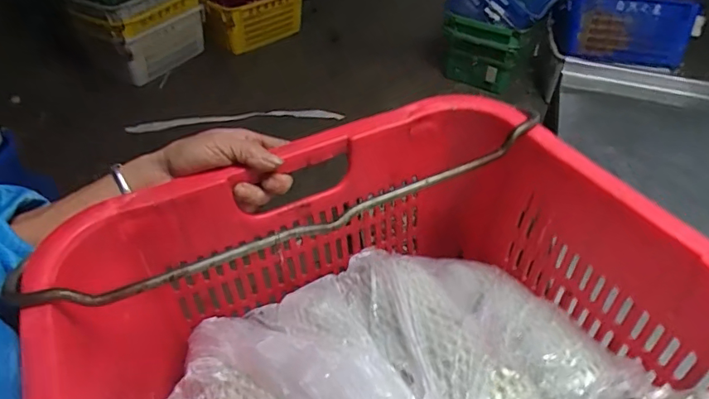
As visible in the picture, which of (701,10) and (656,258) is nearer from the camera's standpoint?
(656,258)

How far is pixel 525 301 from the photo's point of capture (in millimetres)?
464

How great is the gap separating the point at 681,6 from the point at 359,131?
230.7cm

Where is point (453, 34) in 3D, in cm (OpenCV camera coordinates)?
(47.8, -80.0, 238.9)

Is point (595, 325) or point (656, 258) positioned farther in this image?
point (595, 325)

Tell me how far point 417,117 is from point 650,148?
0.784 m

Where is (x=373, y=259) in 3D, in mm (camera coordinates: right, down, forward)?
(19, 61, 502)

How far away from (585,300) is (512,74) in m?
2.304

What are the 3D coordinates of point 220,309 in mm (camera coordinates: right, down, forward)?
(-130, 107, 479)

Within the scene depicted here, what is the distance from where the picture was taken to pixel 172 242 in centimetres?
41.1

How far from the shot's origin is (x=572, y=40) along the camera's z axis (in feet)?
7.650

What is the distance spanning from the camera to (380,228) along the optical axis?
527mm

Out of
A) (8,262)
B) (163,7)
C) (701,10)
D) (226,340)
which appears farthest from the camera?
(701,10)

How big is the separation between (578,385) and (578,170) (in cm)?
16.7

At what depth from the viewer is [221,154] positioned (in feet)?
1.338

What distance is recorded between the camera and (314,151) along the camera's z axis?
44.7cm

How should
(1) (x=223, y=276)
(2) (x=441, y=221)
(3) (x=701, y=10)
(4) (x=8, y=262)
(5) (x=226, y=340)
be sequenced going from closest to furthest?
(4) (x=8, y=262) < (5) (x=226, y=340) < (1) (x=223, y=276) < (2) (x=441, y=221) < (3) (x=701, y=10)

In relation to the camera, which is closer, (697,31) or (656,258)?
(656,258)

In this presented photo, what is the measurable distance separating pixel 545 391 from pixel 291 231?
0.726ft

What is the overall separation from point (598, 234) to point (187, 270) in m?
0.323

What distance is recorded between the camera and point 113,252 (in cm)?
38.7

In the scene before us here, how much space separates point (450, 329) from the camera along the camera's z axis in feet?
1.323

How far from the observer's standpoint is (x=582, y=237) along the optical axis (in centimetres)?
42.6
